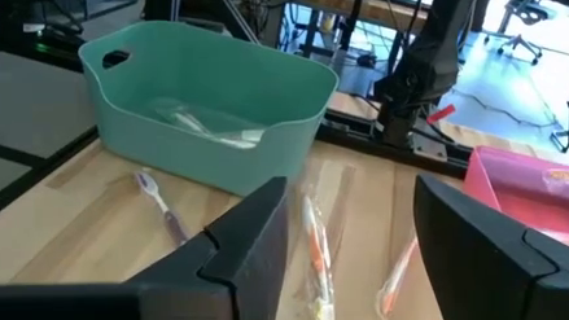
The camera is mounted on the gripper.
Query: What's the camera depth reading for the toothbrush near (145, 180) (mm)? Tell me briefly.
Result: Roughly 455 mm from the viewpoint.
Query: If the gripper were to line up with the toothbrush near (145, 180), would it shift left or right? Answer in a sentence.
Result: It's left for the toothbrush near (145, 180).
